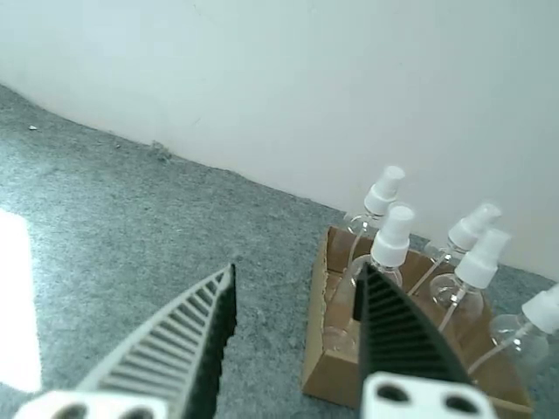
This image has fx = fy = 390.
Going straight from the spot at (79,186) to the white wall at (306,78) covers 294 mm.
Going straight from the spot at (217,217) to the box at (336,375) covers 229 mm.
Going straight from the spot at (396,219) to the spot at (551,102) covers 306 mm.
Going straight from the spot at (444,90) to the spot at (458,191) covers 139 mm.
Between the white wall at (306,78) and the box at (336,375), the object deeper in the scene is the white wall.
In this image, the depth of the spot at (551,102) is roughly 437 mm.
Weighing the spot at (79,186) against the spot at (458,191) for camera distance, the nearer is the spot at (79,186).
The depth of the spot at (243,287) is 385 mm.
